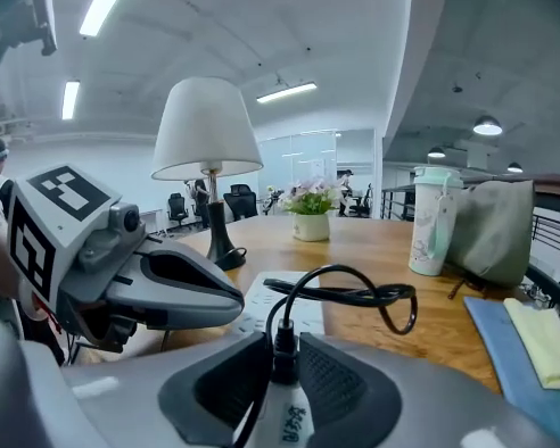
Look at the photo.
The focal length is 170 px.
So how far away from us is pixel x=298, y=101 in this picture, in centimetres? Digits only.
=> 383.0
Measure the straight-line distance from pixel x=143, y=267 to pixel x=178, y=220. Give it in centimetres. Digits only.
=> 539.4
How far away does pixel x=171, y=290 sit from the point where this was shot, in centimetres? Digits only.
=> 10.6
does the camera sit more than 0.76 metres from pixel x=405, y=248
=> No
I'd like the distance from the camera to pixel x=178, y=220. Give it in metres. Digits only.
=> 4.666
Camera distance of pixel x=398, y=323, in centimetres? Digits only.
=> 15.4
